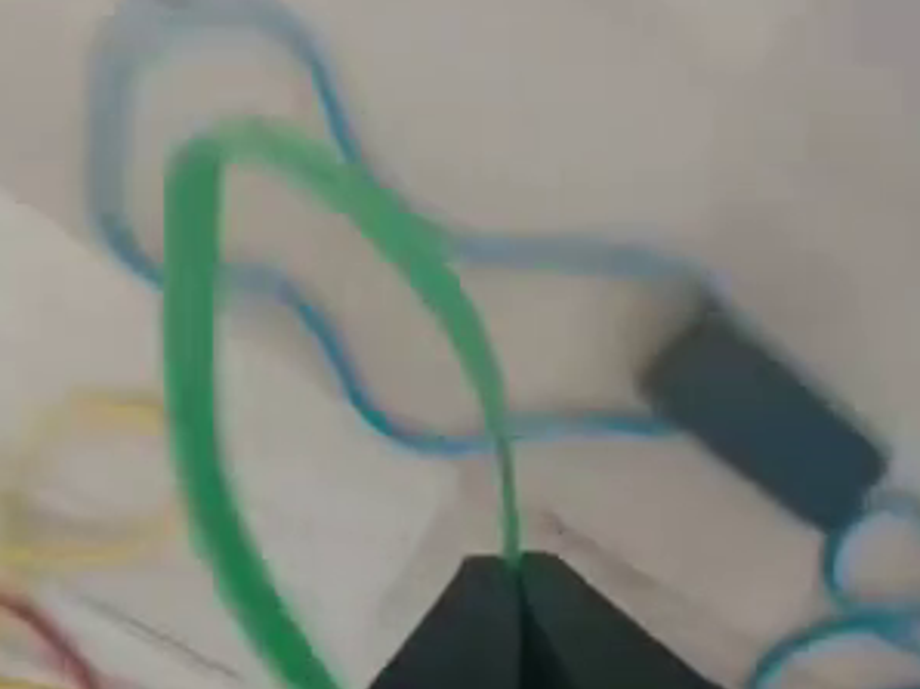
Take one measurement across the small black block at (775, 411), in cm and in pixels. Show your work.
Actual size ≈ 2.4 cm
Edges: (731, 464), (805, 377)
Size in pixels = √((805 − 731)² + (464 − 377)²) = 114 px
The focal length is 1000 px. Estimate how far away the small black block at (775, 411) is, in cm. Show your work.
Depth = focal length × actual size ÷ size in pixels = 1000 × 2.4 ÷ 114 = 21.1 cm
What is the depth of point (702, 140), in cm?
19.4
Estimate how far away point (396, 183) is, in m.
0.194
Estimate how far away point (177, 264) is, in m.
0.197
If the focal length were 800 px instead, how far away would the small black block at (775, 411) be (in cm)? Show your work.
Depth = focal length × actual size ÷ size in pixels = 800 × 2.4 ÷ 114 = 16.8 cm
